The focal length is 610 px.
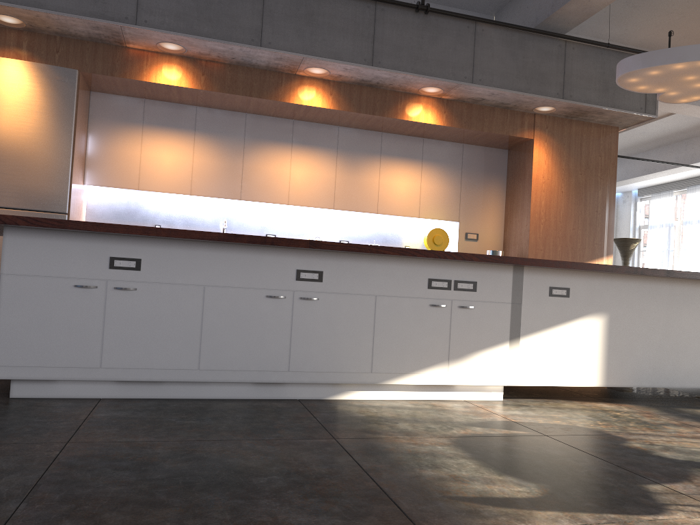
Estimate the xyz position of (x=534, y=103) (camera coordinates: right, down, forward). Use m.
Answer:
(1.63, -1.77, 6.21)

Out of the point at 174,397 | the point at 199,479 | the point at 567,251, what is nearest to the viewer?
the point at 199,479

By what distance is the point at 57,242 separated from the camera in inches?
128

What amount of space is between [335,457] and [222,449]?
46 centimetres

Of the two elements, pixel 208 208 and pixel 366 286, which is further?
pixel 208 208

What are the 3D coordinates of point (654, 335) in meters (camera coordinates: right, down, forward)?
(2.03, 0.43, 4.40)

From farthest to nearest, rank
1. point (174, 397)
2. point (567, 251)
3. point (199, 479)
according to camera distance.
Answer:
1. point (567, 251)
2. point (174, 397)
3. point (199, 479)

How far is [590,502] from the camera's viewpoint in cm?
206

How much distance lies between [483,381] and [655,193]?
46.5 ft

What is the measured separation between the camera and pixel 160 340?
11.2 feet

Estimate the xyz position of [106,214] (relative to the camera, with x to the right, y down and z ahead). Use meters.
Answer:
(-2.67, -0.61, 5.99)

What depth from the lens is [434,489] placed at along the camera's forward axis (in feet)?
6.92

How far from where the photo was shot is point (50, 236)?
3.25 metres

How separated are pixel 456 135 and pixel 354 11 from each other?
5.76 ft

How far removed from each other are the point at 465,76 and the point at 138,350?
13.0 ft

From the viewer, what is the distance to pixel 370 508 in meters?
1.88

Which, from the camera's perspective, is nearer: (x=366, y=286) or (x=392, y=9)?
(x=366, y=286)

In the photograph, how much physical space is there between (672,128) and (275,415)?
1031 cm

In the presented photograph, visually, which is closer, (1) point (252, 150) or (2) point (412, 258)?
(2) point (412, 258)

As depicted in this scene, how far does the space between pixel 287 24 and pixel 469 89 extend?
6.04ft

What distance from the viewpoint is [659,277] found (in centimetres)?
442

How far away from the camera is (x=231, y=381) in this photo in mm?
3517

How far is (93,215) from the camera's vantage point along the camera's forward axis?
19.6 feet
